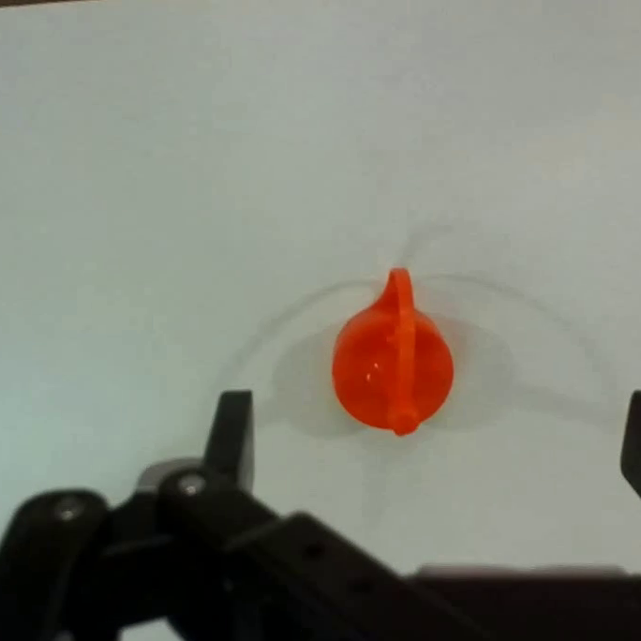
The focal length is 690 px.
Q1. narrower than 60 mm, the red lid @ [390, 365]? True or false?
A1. True.

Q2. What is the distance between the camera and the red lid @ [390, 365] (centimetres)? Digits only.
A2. 22.5

